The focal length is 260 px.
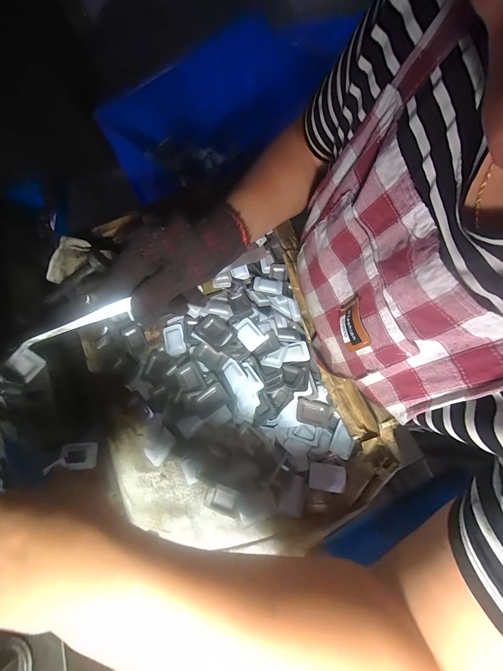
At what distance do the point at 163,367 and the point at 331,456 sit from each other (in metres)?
0.225

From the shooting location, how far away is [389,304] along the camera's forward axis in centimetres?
20.7

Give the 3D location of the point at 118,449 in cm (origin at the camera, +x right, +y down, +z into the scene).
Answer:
(-14.9, 12.8, 29.6)

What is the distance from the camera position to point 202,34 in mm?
733

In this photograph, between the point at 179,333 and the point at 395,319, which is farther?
the point at 179,333

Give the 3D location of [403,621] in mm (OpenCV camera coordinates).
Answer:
(83, 155, 143)

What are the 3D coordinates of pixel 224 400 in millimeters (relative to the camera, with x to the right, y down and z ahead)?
(-31, 74, 301)

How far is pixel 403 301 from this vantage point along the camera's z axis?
195 mm

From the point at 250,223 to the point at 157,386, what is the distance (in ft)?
0.727

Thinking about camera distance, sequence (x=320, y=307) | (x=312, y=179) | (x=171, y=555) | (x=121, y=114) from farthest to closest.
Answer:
(x=121, y=114)
(x=312, y=179)
(x=320, y=307)
(x=171, y=555)

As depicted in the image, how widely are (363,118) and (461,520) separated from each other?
0.298 meters

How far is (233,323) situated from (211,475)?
0.588 ft

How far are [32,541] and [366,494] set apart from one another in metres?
0.277

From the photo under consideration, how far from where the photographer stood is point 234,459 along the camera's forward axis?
0.282 meters

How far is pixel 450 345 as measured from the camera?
0.624ft

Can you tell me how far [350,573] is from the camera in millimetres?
167

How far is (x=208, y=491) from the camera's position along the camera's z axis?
0.288m

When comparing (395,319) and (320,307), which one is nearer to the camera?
(395,319)

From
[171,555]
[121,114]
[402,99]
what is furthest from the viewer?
[121,114]

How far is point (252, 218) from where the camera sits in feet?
0.956

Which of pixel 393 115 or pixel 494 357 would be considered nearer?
pixel 494 357

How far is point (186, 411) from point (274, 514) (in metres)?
0.146

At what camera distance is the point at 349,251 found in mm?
239
